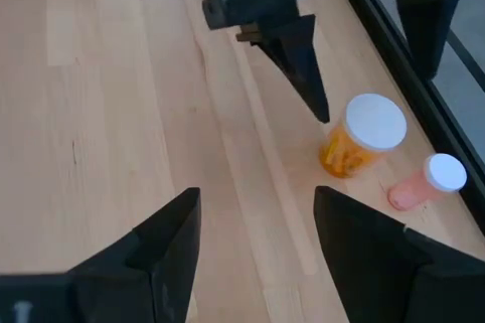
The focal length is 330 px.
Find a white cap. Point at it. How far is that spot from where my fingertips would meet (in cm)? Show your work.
Where the fingertips would meet: pixel (266, 205), depth ≈ 10.9 cm
White cap: pixel (375, 119), depth ≈ 23.0 cm
Ahead = object depth − fingertip depth = 23.0 − 10.9 = 12.1 cm
Right of the fingertips ≈ 8.9 cm
Down from the fingertips ≈ -4.0 cm
Total distance = √(ahead² + right² + down²) = √(12.1² + 8.9² + (-4.0)²) = 15.5 cm
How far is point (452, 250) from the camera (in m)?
0.065
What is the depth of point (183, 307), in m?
0.082
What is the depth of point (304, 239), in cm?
25.3
